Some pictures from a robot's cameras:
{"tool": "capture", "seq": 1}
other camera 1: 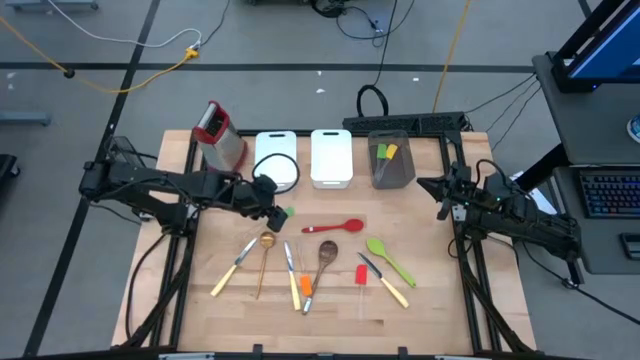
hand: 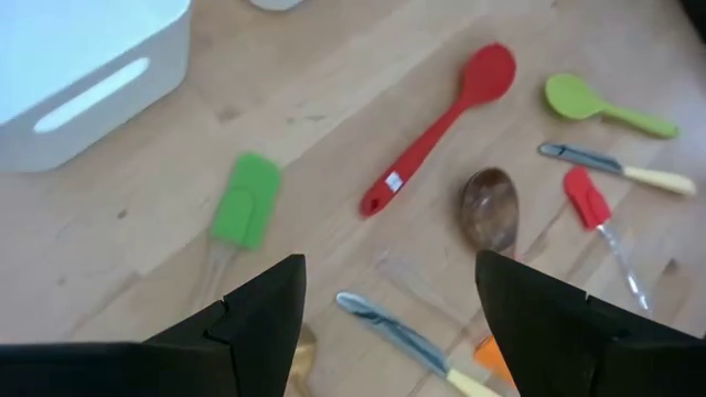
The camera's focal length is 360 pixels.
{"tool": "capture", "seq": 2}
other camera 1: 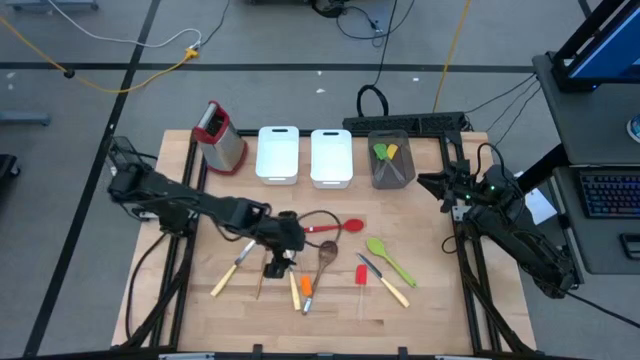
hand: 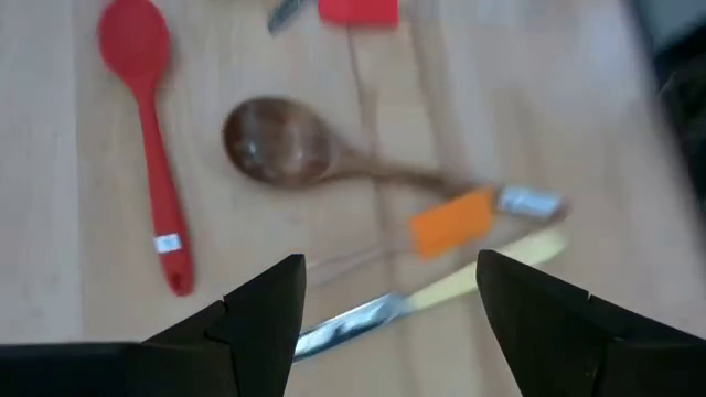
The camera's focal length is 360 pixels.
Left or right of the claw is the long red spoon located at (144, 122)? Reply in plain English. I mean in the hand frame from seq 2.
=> Left!
